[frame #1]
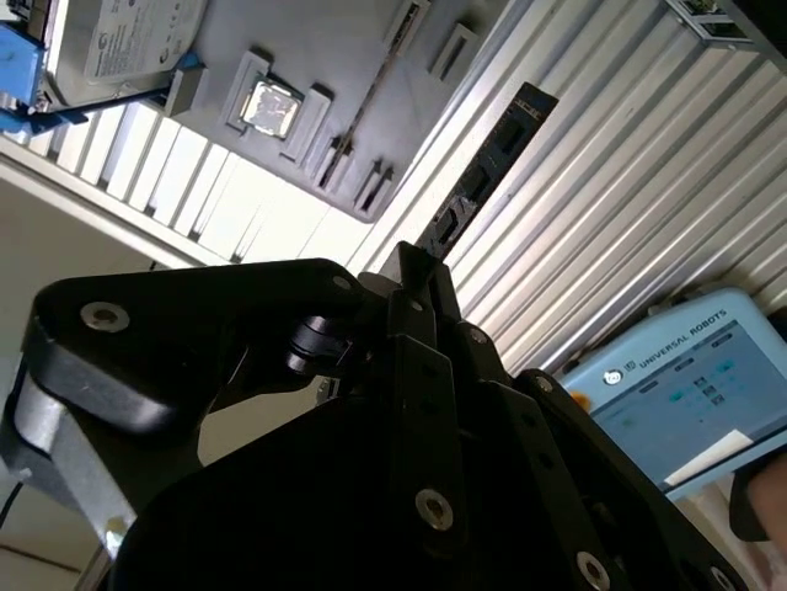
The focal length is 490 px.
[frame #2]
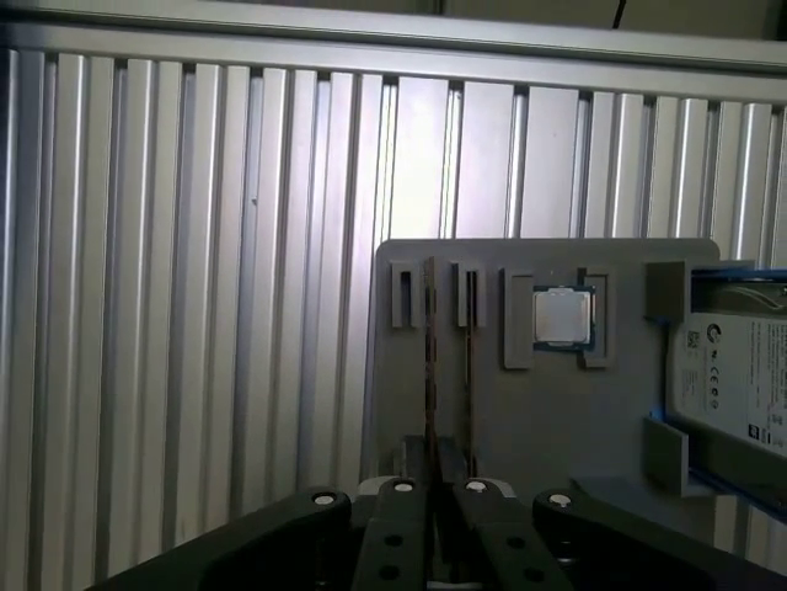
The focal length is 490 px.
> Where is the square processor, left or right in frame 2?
right
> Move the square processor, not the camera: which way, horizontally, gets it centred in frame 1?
right
